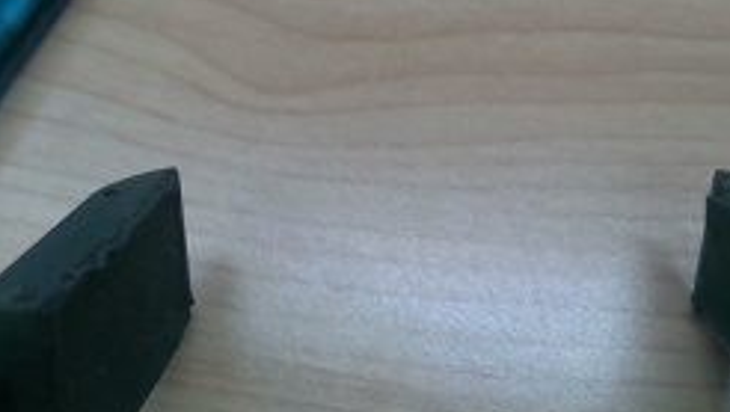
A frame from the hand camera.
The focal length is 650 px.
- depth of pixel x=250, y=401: 9.9 cm
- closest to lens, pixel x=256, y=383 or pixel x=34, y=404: pixel x=34, y=404
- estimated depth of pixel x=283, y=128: 11.8 cm
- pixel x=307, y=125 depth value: 11.9 cm
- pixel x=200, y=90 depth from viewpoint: 12.3 cm
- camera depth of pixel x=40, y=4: 12.6 cm
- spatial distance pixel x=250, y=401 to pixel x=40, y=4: 8.7 cm
